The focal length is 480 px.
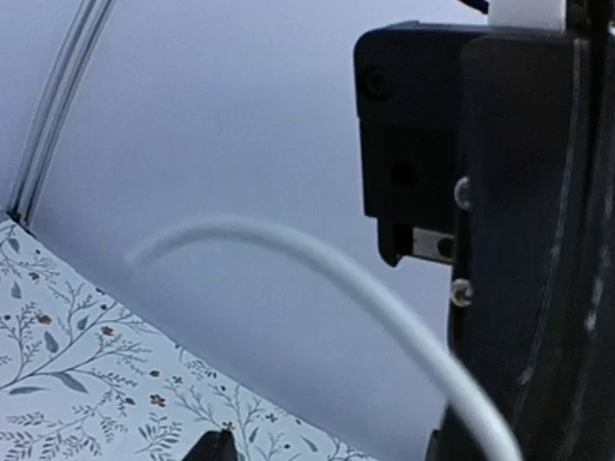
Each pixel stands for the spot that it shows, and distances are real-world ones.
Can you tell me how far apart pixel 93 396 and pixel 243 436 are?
15.9 centimetres

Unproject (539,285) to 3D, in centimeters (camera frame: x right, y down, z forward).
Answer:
(2.2, 0.6, 4.3)

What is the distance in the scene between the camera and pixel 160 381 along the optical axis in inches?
18.98

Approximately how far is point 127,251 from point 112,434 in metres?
0.280

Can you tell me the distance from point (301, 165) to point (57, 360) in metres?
0.336

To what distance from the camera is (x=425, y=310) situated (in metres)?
0.547

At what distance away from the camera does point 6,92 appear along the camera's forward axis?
482 millimetres

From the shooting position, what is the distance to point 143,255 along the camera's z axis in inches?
23.86

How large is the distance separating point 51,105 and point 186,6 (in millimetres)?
224

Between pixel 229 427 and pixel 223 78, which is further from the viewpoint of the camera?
pixel 223 78

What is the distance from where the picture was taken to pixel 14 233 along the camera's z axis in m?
0.547

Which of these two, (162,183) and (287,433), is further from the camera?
(162,183)

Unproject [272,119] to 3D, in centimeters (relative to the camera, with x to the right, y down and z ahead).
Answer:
(-4.0, -12.6, 53.3)

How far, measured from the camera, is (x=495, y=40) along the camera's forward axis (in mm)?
70

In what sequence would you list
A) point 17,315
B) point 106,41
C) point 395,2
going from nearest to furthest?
point 17,315, point 395,2, point 106,41

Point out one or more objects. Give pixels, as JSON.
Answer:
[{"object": "thin white cable", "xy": [350, 286]}]

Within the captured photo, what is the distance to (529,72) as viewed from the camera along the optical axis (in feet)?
0.207

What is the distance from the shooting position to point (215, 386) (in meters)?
0.522
